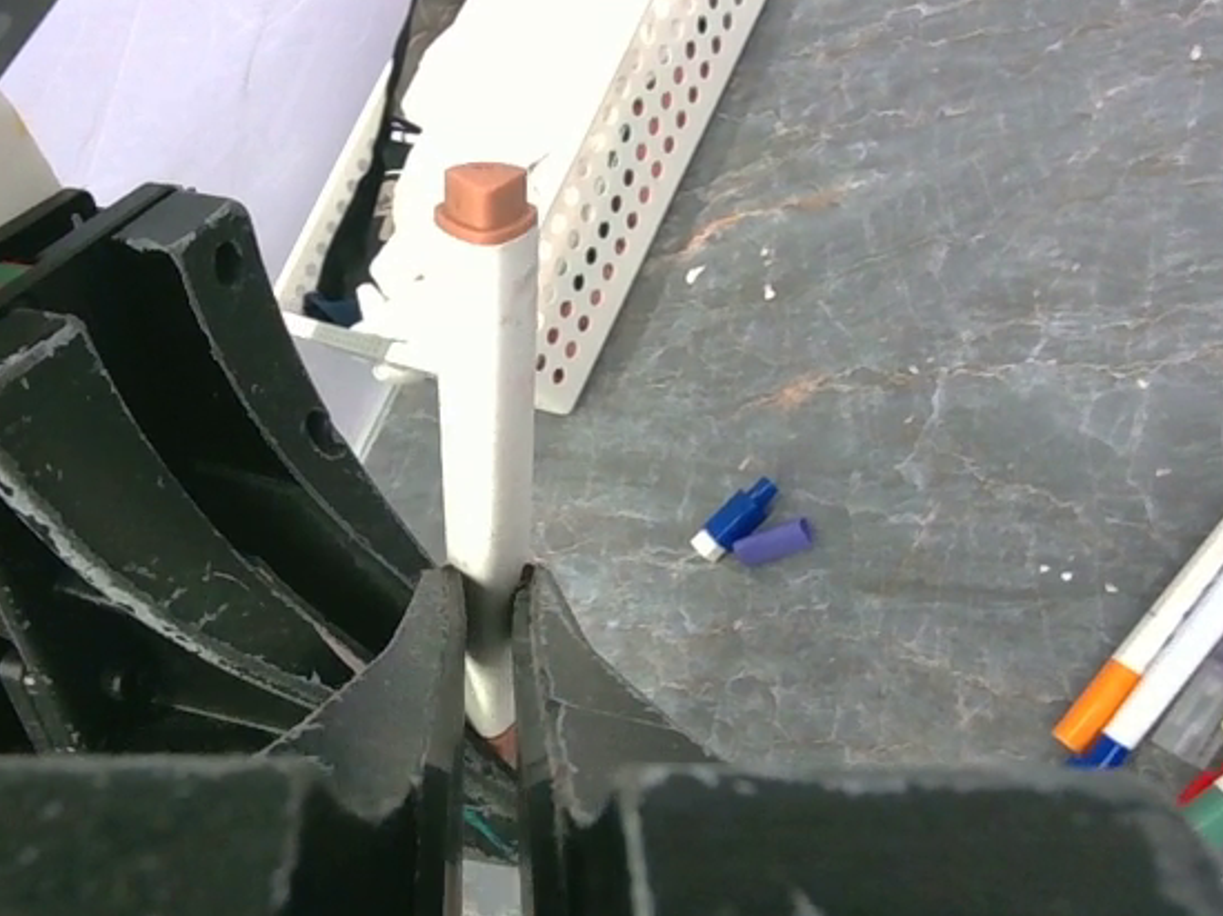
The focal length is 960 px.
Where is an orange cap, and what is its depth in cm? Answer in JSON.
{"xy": [1115, 679], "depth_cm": 29.3}
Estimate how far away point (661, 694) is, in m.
0.405
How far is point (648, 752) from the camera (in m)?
0.081
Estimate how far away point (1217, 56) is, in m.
0.351
